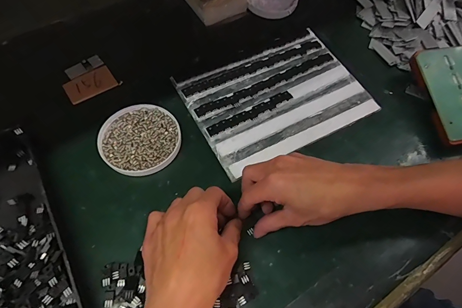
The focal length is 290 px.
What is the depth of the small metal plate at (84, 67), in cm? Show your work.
Opposite edges: (66, 75), (100, 59)
Real size ≈ 5.6 cm
Size in pixels = √((100 − 66)² + (75 − 59)²) = 38 px
Distance from the camera = focal length × real size ÷ size in pixels = 290 × 5.6 ÷ 38 = 42.7 cm
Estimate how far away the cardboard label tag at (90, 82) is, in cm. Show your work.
Opposite edges: (67, 96), (112, 75)
Real size ≈ 7.2 cm
Size in pixels = √((112 − 67)² + (96 − 75)²) = 50 px
Distance from the camera = focal length × real size ÷ size in pixels = 290 × 7.2 ÷ 50 = 41.8 cm
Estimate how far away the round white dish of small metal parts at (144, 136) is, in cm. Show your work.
Opposite edges: (96, 140), (181, 140)
Real size ≈ 11.0 cm
Size in pixels = 181 − 96 = 85 px
Distance from the camera = focal length × real size ÷ size in pixels = 290 × 11.0 ÷ 85 = 37.5 cm
